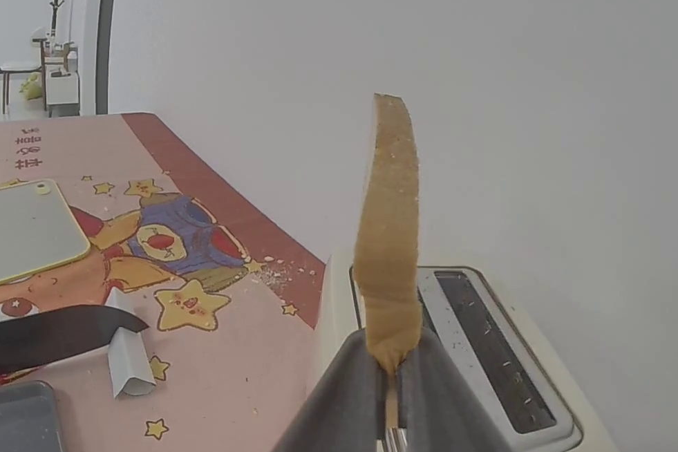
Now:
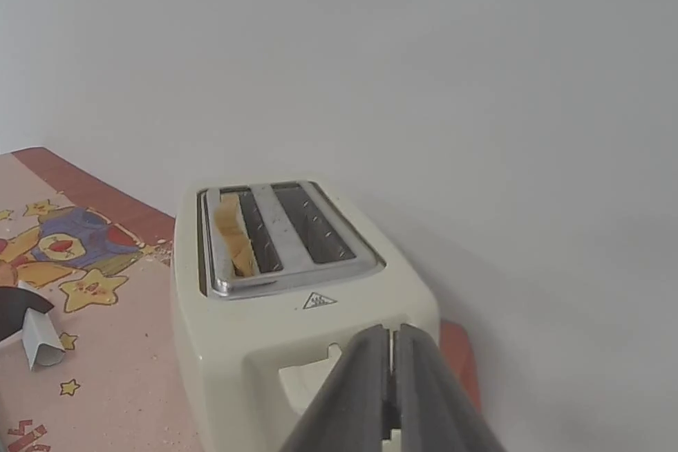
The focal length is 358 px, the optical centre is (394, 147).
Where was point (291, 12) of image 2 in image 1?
[474, 54]
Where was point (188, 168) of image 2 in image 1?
[311, 188]
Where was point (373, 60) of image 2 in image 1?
[569, 138]
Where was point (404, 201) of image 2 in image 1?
[563, 300]
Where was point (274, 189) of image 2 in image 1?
[438, 280]
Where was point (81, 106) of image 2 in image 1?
[201, 87]
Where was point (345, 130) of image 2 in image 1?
[516, 207]
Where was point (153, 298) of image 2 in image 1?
[257, 332]
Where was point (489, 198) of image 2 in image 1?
[661, 321]
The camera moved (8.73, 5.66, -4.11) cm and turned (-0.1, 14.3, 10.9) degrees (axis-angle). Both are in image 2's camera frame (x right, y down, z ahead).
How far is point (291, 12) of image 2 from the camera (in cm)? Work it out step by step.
Same point in image 1: (474, 54)
Lens distortion: too large to triangulate
Estimated depth ≈ 36.8 cm
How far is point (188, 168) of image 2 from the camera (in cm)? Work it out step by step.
Same point in image 1: (311, 188)
Lens distortion: too large to triangulate
Estimated depth ≈ 48.1 cm
